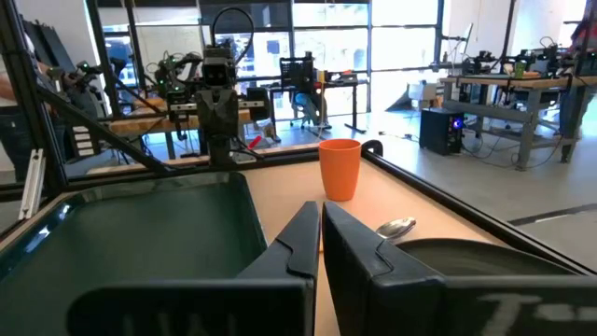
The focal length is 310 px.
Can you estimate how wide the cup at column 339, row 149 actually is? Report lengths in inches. 2.7 in
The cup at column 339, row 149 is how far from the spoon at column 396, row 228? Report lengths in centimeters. 17.1 cm
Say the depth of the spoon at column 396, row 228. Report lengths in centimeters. 44.1 cm
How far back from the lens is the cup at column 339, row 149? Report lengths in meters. 0.542 m
